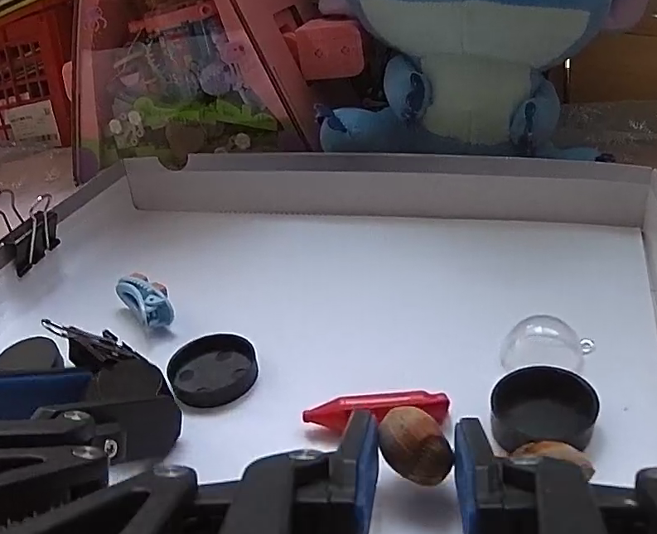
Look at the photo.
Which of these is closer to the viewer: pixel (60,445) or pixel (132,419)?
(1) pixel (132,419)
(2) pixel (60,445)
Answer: 2
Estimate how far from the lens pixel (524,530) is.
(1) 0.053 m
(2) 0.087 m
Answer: 2
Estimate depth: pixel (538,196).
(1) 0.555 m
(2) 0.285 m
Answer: 2
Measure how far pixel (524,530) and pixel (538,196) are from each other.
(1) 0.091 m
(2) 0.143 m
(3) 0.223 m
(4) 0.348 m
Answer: 3
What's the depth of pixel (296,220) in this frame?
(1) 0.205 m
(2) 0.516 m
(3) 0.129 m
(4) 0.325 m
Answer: 4
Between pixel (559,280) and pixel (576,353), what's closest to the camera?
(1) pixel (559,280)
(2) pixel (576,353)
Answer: 2
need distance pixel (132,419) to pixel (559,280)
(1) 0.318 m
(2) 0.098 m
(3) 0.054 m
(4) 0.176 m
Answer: 4
